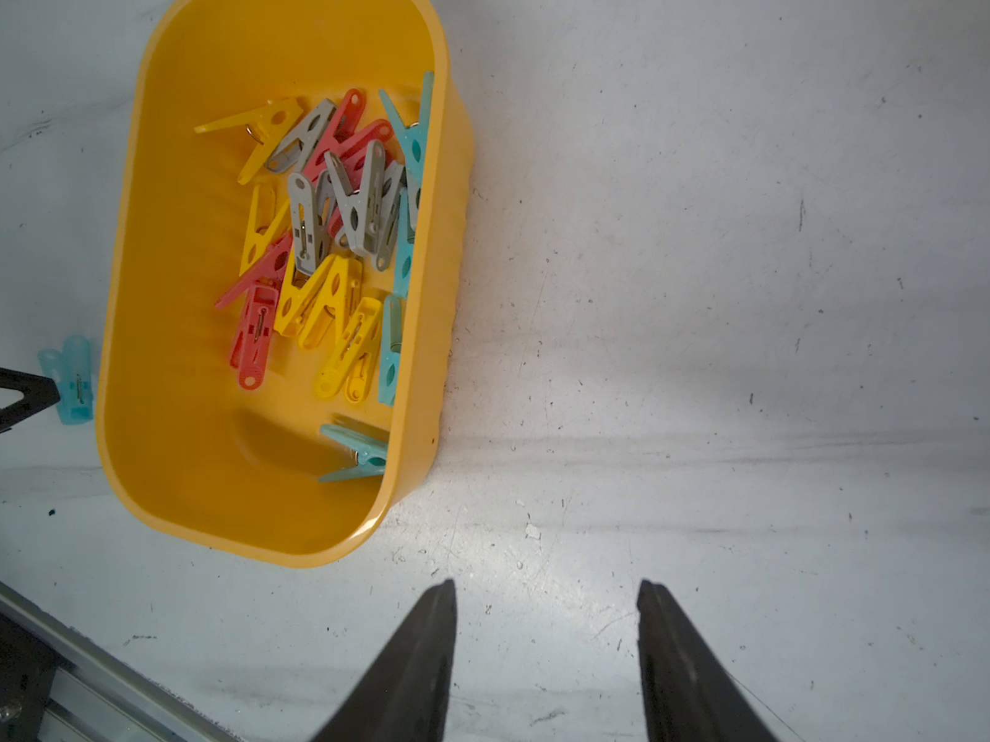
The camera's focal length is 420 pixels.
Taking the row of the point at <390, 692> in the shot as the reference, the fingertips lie above it.
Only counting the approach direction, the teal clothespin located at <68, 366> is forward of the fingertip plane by 200 mm.
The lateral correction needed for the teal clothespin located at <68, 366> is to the left.
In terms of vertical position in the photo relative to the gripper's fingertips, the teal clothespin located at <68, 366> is further up.
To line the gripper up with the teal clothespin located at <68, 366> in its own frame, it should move 345 mm to the left and 41 mm down.
